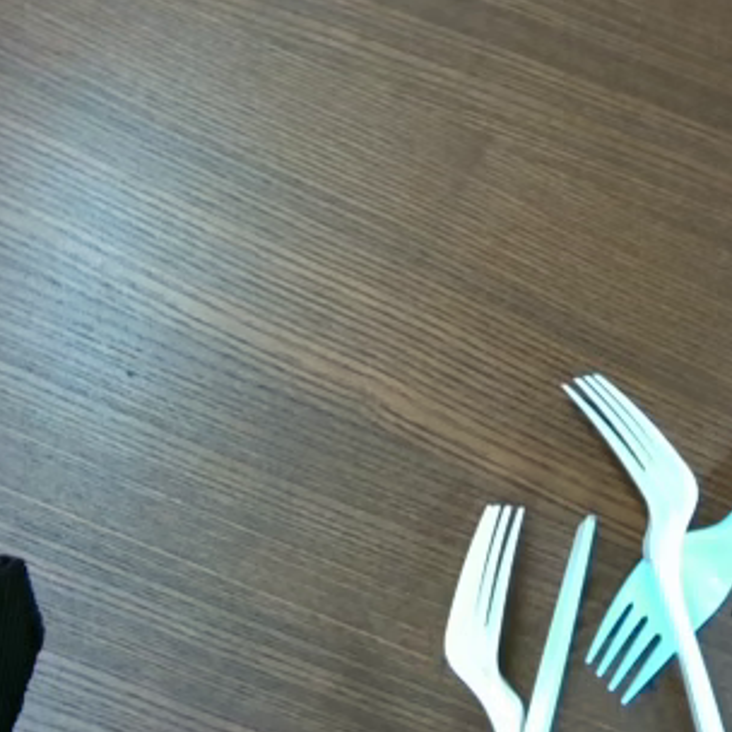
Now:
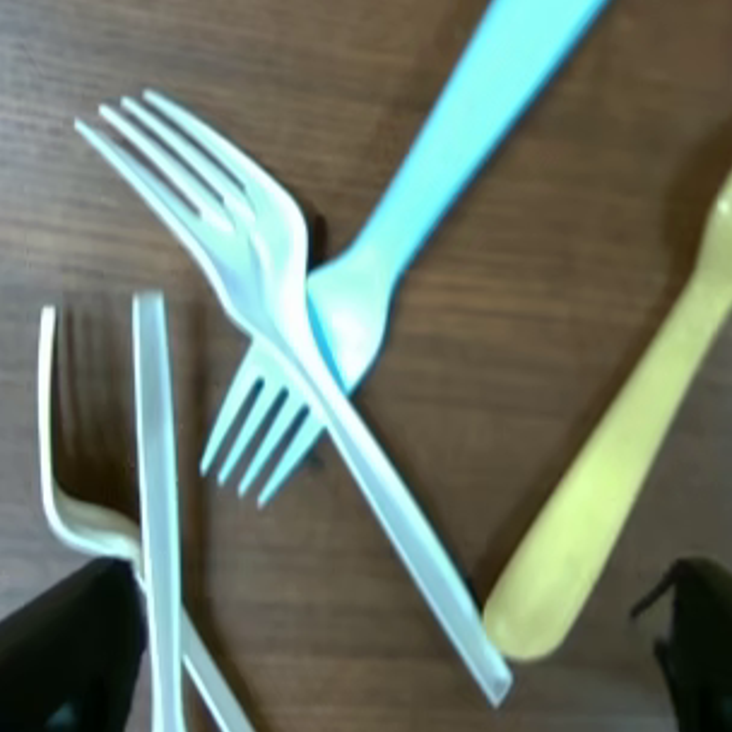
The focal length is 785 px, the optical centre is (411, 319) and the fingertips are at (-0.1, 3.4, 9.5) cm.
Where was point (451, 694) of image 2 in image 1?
out of view
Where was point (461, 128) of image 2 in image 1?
out of view
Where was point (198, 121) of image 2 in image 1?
[628, 403]
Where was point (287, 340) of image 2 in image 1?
[663, 579]
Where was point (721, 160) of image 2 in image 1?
out of view
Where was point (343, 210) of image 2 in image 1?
[709, 491]
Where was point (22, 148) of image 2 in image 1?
[503, 389]
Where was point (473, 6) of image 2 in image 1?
out of view
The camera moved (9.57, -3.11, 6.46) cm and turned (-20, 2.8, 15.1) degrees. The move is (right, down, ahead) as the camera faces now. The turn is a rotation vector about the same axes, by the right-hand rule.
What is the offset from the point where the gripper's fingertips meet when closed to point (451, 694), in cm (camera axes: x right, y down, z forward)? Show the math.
Same point in image 1: out of view, so can't triangulate
Estimated depth ≈ 19.8 cm
Right of the camera = (x - centre x) * depth / focal length = (451 - 411) * 19.8 / 785 = 1.0 cm
Down from the camera = (y - centre y) * depth / focal length = (694 - 319) * 19.8 / 785 = 9.5 cm
From the fingertips = (right, down, depth) - fingertips = (1.0, 9.5, 19.8) - (-0.1, 3.4, 9.5) = (1.1, 6.1, 10.3) cm
Between the fingers? no
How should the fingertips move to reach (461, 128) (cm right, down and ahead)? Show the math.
Same point in image 1: out of view, so can't triangulate
Estimated depth ≈ 17.7 cm
Right of the camera = (x - centre x) * depth / focal length = (461 - 411) * 17.7 / 785 = 1.1 cm
Down from the camera = (y - centre y) * depth / focal length = (128 - 319) * 17.7 / 785 = -4.3 cm
From the fingertips = (right, down, depth) - fingertips = (1.1, -4.3, 17.7) - (-0.1, 3.4, 9.5) = (1.2, -7.7, 8.2) cm
Between the fingers? no
